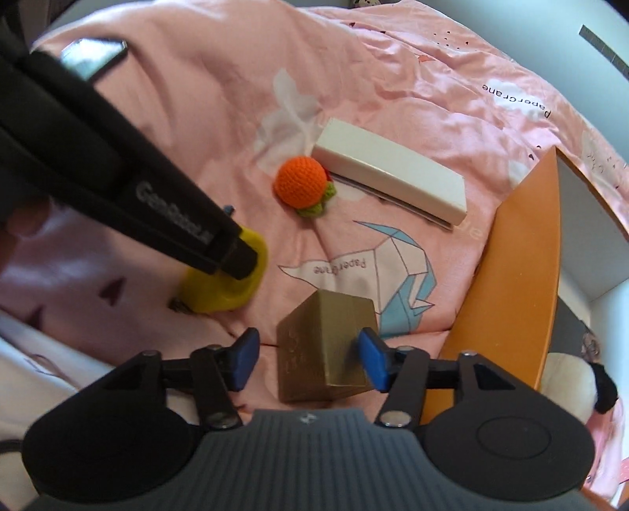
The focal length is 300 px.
> How wide does the orange crocheted ball measure? Tell me briefly.
Approximately 0.040 m.
> At what distance from the camera does the pink duvet at <234, 87> appear? Answer in a sentence.
I'd say 0.198 m.
> need distance the orange crocheted ball at <300, 183> to the pink duvet at <234, 87>
Answer in a sentence.
The distance is about 0.096 m.
